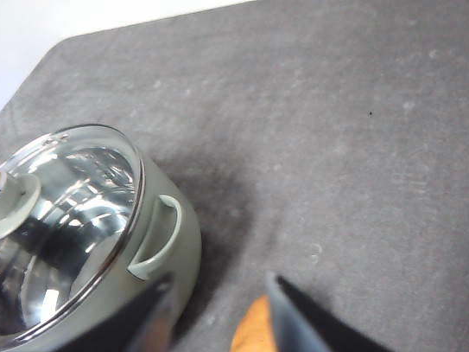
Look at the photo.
Relative to the gripper, the lid at [45, 220] is on the left.
The lid at [45, 220] lies ahead of the gripper tips, along the gripper axis, by twenty-nine centimetres.
